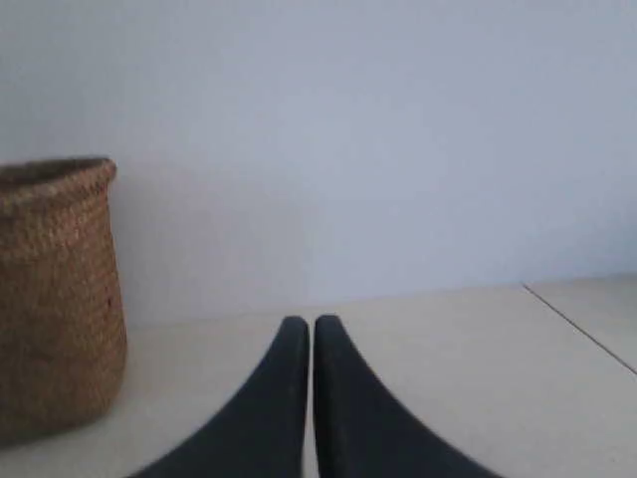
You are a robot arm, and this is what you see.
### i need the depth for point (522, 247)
69.9 cm

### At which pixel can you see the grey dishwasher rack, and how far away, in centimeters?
not in the image

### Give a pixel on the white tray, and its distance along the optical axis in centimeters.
white tray not visible

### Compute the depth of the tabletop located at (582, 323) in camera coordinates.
60.4 cm

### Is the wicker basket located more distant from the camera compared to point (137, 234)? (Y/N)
N

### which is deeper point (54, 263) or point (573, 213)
point (573, 213)

